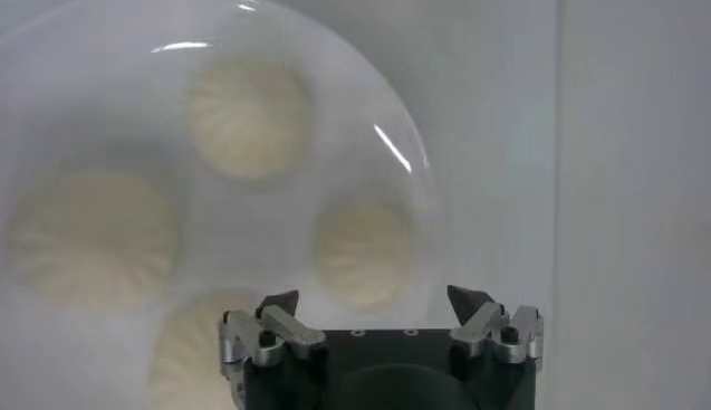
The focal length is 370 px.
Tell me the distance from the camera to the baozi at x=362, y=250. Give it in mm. 288
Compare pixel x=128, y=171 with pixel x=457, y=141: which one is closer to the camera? pixel x=128, y=171
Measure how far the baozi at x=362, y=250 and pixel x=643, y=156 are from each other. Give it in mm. 363
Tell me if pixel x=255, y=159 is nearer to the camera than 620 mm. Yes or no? yes
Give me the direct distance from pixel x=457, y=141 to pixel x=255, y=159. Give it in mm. 185
